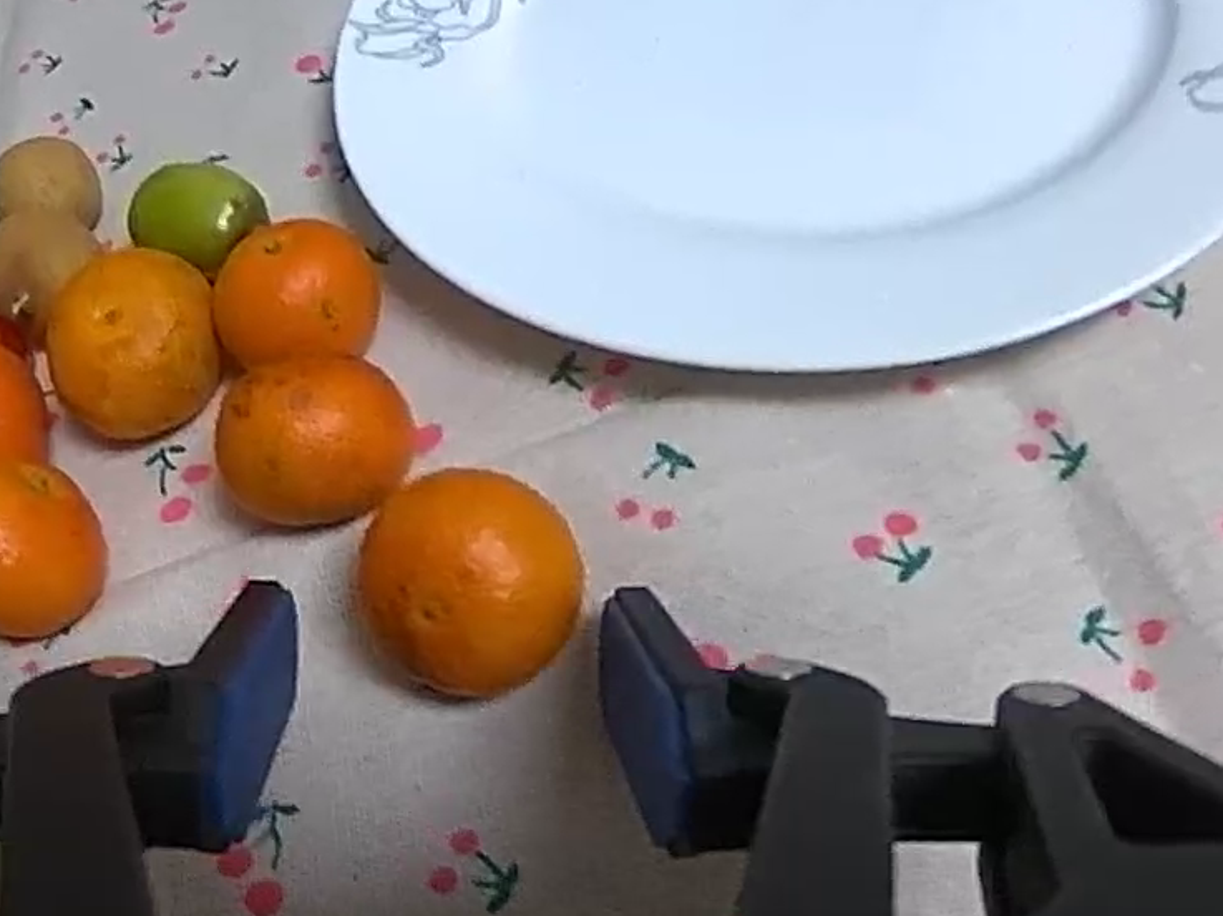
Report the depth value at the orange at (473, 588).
16 centimetres.

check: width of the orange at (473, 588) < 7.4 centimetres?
Yes.

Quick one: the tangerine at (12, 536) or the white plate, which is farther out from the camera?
The white plate.

